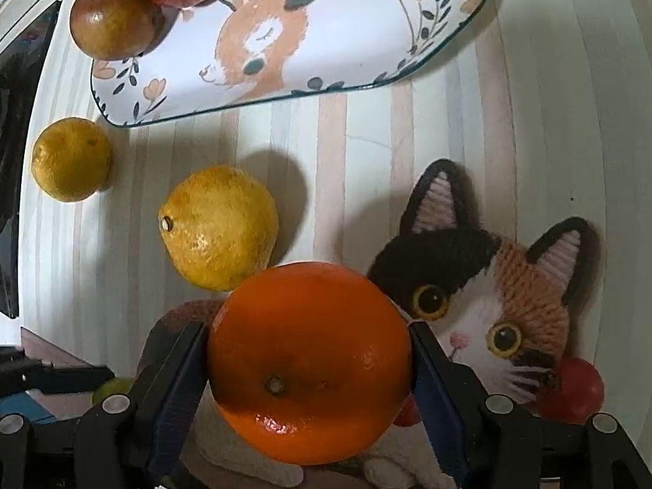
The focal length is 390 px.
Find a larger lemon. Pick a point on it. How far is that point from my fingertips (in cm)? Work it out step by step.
Where the fingertips would meet: pixel (308, 336), depth ≈ 12.9 cm
Larger lemon: pixel (219, 227), depth ≈ 15.8 cm
Forward = object depth − fingertip depth = 15.8 − 12.9 = 2.9 cm
Right of the fingertips ≈ -3.7 cm
Down from the fingertips ≈ -3.8 cm
Distance = √(forward² + right² + down²) = √(2.9² + (-3.7)² + (-3.8)²) = 6.0 cm
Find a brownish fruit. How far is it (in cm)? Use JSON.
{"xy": [113, 17], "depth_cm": 19.9}
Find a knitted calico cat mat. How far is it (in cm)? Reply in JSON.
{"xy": [502, 305], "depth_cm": 15.2}
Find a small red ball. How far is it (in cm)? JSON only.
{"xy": [573, 390], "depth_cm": 11.7}
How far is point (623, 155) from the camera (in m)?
0.128
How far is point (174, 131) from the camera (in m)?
0.240
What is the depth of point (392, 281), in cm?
17.5
